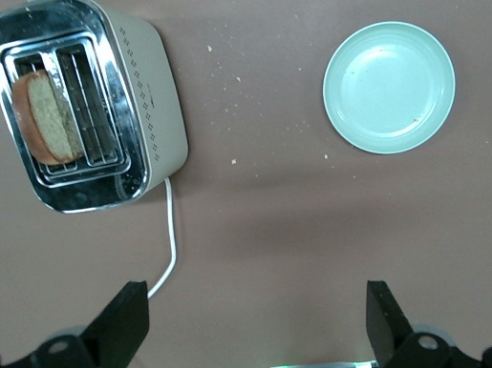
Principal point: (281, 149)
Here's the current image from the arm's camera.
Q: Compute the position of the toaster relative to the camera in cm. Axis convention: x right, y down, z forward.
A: (-19.9, -10.0, 41.1)
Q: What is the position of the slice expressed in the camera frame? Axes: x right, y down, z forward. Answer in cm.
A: (-25.0, -2.0, 39.3)
